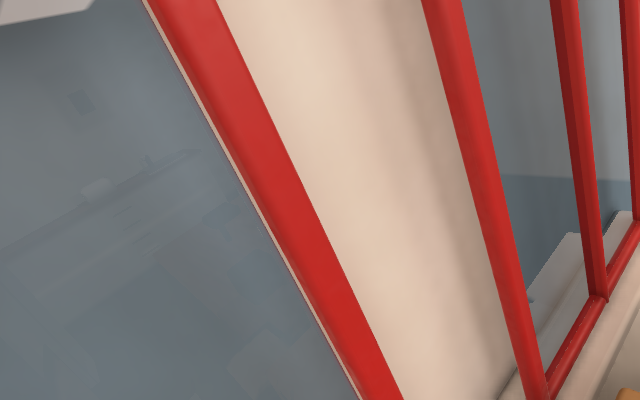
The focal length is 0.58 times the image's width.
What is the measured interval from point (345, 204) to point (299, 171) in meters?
0.076

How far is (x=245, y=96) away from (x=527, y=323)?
550mm

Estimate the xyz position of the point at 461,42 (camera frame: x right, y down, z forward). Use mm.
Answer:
(152, -169, 405)

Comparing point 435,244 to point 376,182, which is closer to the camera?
point 376,182

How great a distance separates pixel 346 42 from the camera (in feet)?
1.376

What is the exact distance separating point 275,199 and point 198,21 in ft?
0.428

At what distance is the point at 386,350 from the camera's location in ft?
1.695

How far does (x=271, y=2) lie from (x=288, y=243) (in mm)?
231

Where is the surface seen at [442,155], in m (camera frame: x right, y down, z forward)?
(0.177, -0.064, 0.545)

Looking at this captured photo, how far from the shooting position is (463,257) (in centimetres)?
60.6

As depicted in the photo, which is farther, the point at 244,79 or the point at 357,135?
the point at 357,135

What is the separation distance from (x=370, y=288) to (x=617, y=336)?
1.933ft

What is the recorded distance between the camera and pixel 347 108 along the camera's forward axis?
0.430 metres

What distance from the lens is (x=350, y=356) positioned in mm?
360

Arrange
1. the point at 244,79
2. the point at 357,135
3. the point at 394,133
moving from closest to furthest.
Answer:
the point at 244,79
the point at 357,135
the point at 394,133

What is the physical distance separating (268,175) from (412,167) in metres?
0.280

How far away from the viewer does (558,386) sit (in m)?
0.686

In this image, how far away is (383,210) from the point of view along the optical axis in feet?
1.587

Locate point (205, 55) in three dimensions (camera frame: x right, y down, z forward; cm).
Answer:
(-7.4, -9.4, 24.5)

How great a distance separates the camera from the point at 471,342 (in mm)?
650

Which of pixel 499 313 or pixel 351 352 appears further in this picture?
pixel 499 313

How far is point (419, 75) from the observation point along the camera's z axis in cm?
49.7

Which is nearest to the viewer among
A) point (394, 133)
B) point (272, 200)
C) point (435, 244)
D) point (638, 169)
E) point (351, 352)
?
point (272, 200)
